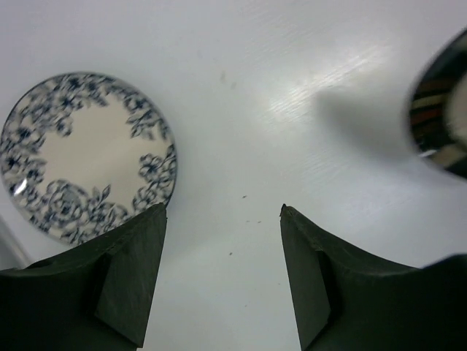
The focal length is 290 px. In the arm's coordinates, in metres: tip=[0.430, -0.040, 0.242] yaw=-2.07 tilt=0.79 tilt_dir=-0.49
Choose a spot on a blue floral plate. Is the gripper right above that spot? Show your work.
Blue floral plate: pixel (88, 155)
Going straight down, the gripper lands at: (232, 175)
Gap right in the picture ≈ -0.183 m
Gap up in the picture ≈ 0.028 m
Picture right, in the arm's axes = (cos(yaw), sin(yaw)) = (cos(-2.07), sin(-2.07)) = (-0.479, -0.878)
Picture up, in the arm's axes = (-sin(yaw), cos(yaw)) = (0.878, -0.479)
Move = gap right × picture right + gap up × picture up = -0.183 × (-0.479, -0.878) + 0.028 × (0.878, -0.479) = (0.112, 0.147) m
Target = tip + move = (0.430, -0.040) + (0.112, 0.147) = (0.542, 0.107) m
Distance to move = √(0.112² + 0.147²) = 0.185 m
Lined up (within 0.02 m)? 0.185 ≥ 0.02, so no
